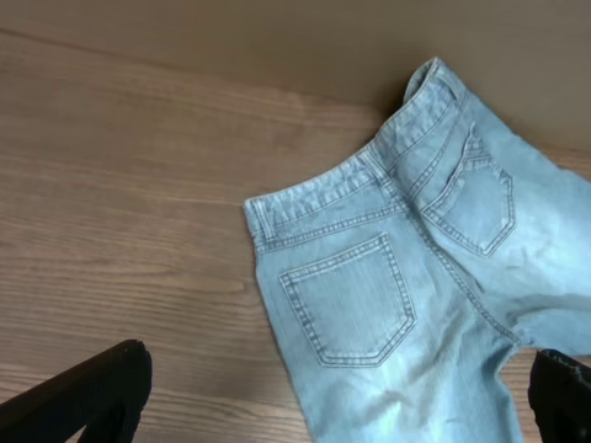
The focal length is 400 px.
Q1. To centre the jeans at (x=450, y=256) in the shot, which way should the camera pan, left or right?
1. left
2. right
A1. 2

Q2. If the camera pans steadily, which direction, left or right, keeps the jeans at (x=450, y=256) in view the longest?
1. right
2. left
A2. 1

